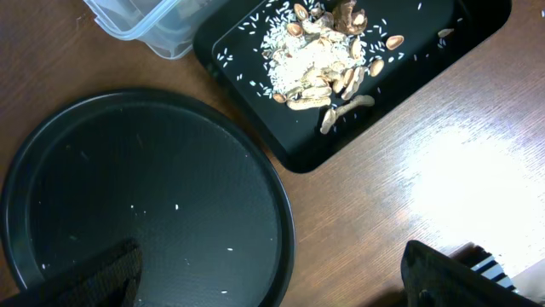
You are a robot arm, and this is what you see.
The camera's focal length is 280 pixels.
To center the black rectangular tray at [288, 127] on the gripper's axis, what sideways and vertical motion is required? You'd move 1.9 cm to the right and 3.6 cm down.
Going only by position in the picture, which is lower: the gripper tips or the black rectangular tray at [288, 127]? The gripper tips are lower in the picture.
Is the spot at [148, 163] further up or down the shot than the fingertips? The spot at [148, 163] is further up in the shot.
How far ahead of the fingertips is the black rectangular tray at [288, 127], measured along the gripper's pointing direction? I'd say 23.3 cm.
